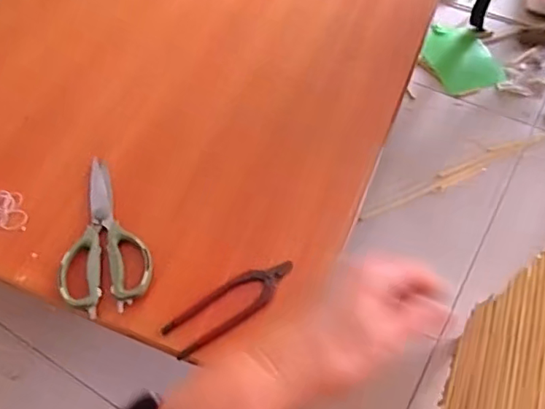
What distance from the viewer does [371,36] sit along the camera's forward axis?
796 mm

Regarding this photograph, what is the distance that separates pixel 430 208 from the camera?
0.891 meters

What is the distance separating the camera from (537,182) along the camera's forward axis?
0.921 metres

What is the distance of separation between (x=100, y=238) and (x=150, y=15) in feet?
1.421

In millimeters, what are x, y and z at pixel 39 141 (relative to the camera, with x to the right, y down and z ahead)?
(-311, -84, 693)

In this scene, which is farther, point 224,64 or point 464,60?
point 464,60

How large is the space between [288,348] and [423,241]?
622mm

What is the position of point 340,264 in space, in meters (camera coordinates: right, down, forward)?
(0.041, 0.036, 0.317)

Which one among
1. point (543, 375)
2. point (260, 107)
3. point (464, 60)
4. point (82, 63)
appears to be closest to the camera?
point (543, 375)

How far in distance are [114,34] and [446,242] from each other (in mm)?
635

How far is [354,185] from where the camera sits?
2.133 feet

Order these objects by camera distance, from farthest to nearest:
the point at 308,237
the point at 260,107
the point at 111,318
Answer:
the point at 260,107 → the point at 308,237 → the point at 111,318

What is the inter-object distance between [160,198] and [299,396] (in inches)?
15.49

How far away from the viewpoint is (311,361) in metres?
0.287

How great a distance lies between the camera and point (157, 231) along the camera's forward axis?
603 millimetres

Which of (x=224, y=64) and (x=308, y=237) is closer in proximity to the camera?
(x=308, y=237)

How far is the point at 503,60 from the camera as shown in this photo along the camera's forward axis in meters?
1.103

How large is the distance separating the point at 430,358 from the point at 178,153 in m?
0.452

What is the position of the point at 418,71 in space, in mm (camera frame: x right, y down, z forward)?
(293, -268, 1058)

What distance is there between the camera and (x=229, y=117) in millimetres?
703

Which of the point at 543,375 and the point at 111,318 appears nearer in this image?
the point at 543,375

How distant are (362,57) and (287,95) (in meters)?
0.134

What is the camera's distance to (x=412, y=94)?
1031 mm
